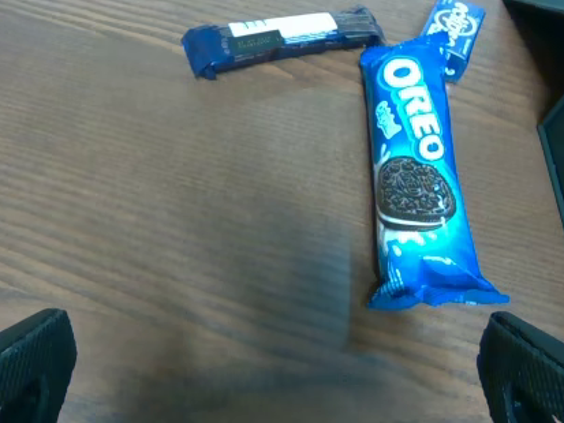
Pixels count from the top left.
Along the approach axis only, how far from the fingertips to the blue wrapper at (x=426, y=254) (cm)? About 8.7 centimeters
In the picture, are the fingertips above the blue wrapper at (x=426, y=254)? No
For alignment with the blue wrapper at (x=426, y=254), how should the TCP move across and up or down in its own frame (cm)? Right by 6.6 centimeters and down by 4.2 centimeters
